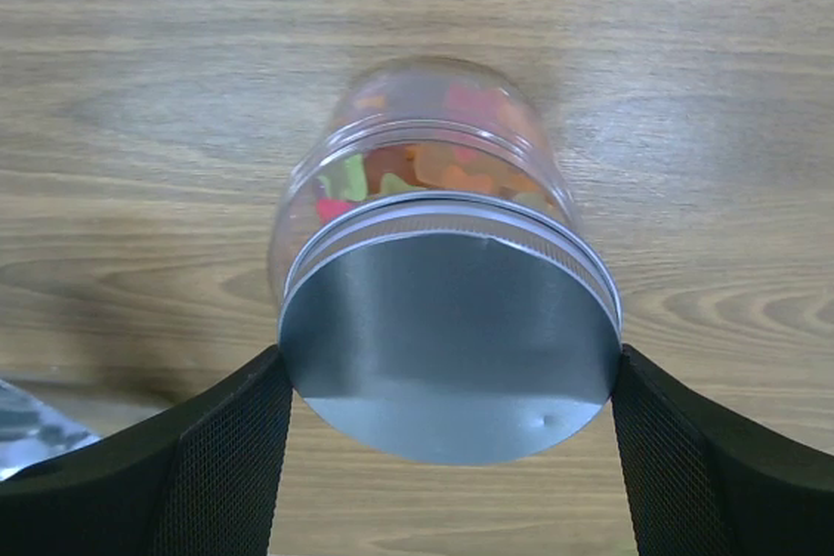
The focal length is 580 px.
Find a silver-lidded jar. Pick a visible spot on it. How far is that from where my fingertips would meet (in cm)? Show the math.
Where the fingertips would meet: at (453, 359), depth ~ 14.9 cm
Silver-lidded jar: at (451, 312), depth ~ 12.3 cm
Ahead = object depth - fingertip depth = 12.3 - 14.9 = -2.6 cm
Right of the fingertips ~ 0.1 cm
Down from the fingertips ~ -1.3 cm
Distance = sqrt(ahead**2 + right**2 + down**2) = sqrt((-2.6)**2 + 0.1**2 + (-1.3)**2) = 2.9 cm
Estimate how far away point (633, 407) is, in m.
0.129
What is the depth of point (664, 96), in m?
0.187
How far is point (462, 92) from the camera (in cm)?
16.7
